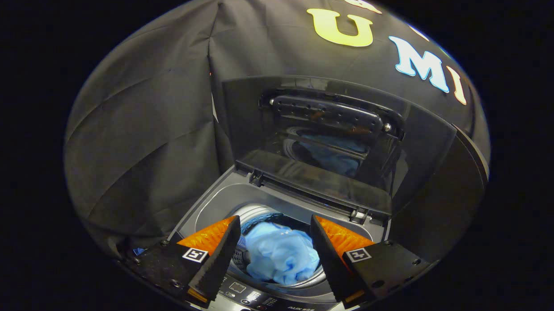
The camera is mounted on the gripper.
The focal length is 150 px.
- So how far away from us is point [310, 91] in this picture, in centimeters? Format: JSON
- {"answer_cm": 16.9}
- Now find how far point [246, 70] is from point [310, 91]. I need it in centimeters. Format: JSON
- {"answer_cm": 57.3}
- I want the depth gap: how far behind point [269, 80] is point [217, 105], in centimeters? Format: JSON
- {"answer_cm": 49.2}
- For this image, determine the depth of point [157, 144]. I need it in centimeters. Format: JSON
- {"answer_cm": 48.1}
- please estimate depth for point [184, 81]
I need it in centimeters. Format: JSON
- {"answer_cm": 46.9}
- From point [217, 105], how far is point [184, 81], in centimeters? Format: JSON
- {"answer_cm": 24.1}
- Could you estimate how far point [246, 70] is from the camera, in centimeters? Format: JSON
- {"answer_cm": 56.7}
